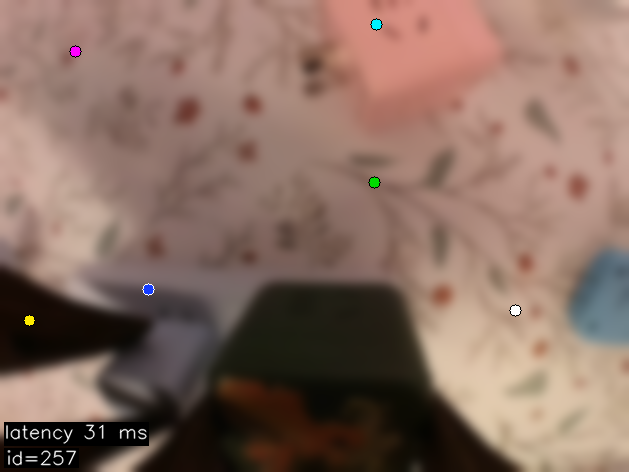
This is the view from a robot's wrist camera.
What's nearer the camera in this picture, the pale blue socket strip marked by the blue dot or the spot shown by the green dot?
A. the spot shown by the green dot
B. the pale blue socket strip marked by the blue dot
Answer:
B
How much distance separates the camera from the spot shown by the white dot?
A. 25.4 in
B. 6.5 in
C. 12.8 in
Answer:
B
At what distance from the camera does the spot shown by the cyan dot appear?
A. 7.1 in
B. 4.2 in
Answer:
B
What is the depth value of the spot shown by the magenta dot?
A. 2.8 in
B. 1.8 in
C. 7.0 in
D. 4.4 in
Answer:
C
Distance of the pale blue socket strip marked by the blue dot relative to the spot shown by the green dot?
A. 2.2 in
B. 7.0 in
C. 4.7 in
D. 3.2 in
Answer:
C
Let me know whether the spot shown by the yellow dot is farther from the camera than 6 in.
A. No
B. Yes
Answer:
A
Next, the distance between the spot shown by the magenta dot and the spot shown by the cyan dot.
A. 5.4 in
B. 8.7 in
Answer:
B
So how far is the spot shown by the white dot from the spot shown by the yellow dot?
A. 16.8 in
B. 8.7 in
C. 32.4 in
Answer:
B
